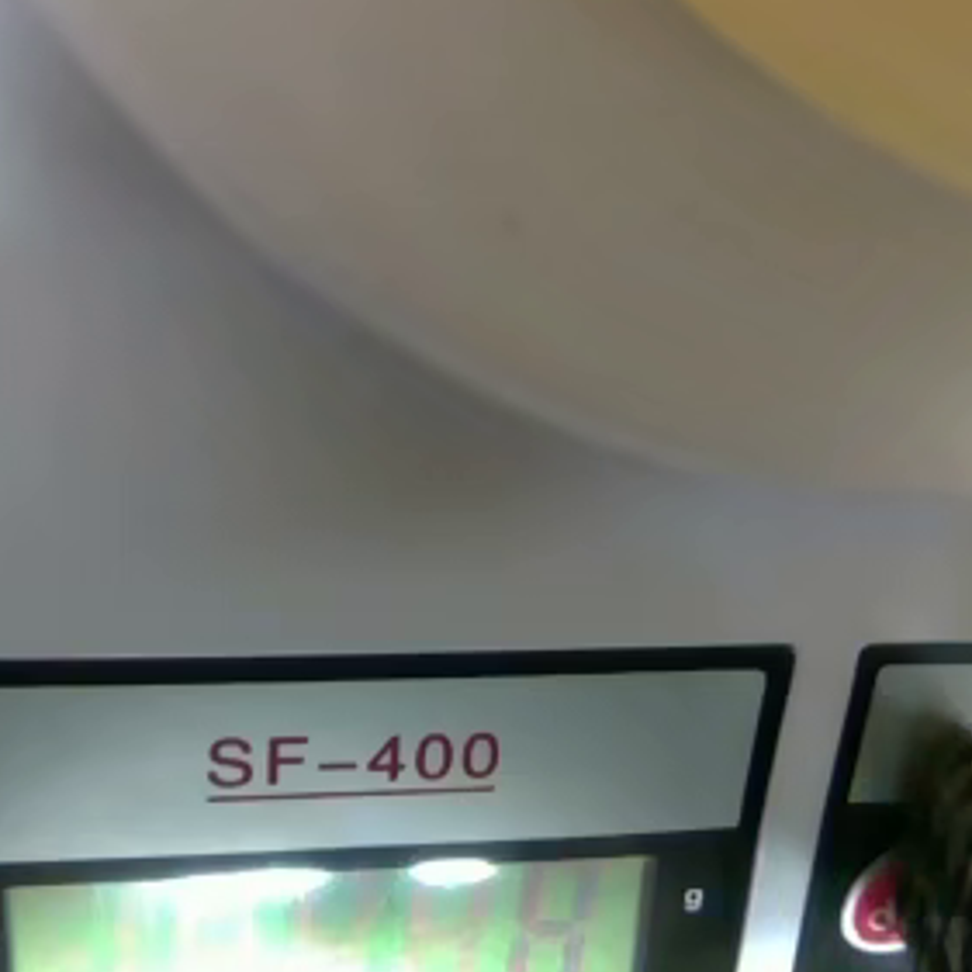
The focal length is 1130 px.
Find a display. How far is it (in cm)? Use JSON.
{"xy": [257, 952], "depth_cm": 8.9}
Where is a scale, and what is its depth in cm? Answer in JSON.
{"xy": [347, 693], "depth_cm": 8.3}
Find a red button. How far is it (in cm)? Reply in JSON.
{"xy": [869, 904], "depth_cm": 9.6}
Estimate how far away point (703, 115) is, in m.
0.064
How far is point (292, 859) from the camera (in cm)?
8.6
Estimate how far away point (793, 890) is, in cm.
9.4
